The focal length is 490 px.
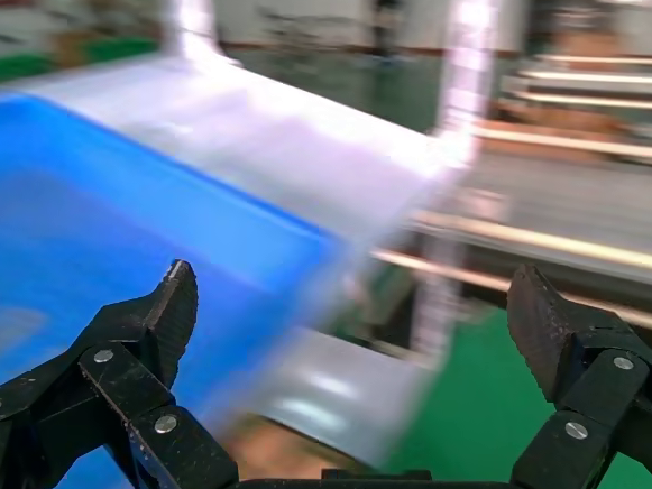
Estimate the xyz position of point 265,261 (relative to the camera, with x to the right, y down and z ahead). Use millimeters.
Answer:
(-43, 13, 349)

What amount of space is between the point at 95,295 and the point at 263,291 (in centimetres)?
11.2

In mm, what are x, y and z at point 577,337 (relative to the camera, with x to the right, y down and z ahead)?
(60, 22, 116)

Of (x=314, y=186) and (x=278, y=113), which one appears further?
(x=278, y=113)

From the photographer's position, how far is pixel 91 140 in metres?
0.422

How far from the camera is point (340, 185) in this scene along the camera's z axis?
0.515m

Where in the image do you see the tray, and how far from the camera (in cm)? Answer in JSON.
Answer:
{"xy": [21, 223], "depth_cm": 39.2}

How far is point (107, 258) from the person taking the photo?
36.2 cm

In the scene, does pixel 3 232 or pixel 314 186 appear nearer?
pixel 3 232

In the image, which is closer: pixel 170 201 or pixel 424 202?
pixel 170 201

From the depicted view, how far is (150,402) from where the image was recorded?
0.297ft

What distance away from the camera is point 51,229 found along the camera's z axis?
1.277 ft

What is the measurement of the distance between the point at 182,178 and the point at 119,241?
2.75 inches

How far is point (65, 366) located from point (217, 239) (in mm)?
269

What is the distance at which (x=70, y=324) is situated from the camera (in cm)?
30.6

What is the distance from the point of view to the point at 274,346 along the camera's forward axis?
0.293m

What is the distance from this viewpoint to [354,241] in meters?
0.419

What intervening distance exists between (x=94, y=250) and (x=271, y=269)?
13.8 centimetres
